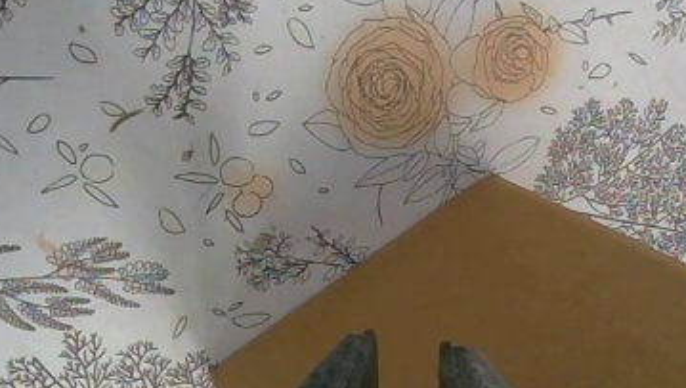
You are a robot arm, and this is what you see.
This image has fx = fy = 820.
Q1. The spot at pixel (599,44) is how far from the camera in m?
A1. 0.264 m.

Q2. How far is the spot at pixel (644,0) from where the picture was taken in m?
A2. 0.266 m.

Q3. Would you say the spot at pixel (386,71) sits under 0.19 m away from the camera?
A3. No.

Q4. Estimate how far the spot at pixel (644,0) lies from the spot at pixel (662,222) in the physical scene. Measure in m.
A4. 0.080 m.

Q5. Which is nearest the camera out of the spot at pixel (35,129) and the spot at pixel (662,222)?
A5. The spot at pixel (35,129).

